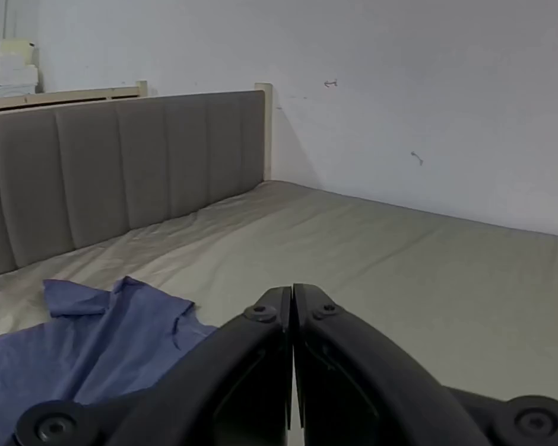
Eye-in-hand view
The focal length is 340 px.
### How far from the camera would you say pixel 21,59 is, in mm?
The camera is 2531 mm from pixel 21,59.

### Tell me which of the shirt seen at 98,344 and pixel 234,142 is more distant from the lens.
Pixel 234,142 is further.

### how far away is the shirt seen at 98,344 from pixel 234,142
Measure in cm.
I'd say 82.7 cm.

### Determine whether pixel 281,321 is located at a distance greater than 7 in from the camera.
no

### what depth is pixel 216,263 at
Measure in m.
0.771 m or so.

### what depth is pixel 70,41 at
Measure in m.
About 2.253 m from the camera.

